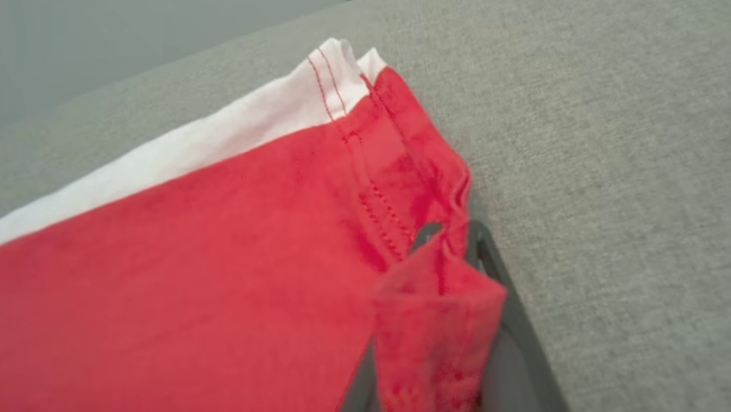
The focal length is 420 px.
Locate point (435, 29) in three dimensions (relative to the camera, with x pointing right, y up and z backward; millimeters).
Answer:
(33, 83, -194)

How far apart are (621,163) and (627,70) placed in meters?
0.043

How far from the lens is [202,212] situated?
157mm

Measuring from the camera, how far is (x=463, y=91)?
0.158m

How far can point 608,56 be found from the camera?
14.2 cm

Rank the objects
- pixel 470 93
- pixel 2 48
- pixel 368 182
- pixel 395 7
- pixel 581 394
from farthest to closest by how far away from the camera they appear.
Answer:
1. pixel 2 48
2. pixel 395 7
3. pixel 470 93
4. pixel 368 182
5. pixel 581 394

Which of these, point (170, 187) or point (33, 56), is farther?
point (33, 56)

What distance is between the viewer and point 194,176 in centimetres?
17.0

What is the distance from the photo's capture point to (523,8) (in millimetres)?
181

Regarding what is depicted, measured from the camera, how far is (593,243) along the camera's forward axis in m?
0.104

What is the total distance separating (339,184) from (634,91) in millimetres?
103

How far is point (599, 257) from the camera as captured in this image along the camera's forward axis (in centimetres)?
10.2

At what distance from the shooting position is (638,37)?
0.142 metres

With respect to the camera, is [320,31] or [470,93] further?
[320,31]

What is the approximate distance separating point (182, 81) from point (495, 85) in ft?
0.610

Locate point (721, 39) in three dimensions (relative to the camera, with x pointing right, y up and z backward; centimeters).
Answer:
(12.5, 5.9, -12.8)

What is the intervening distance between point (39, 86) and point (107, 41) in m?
0.155
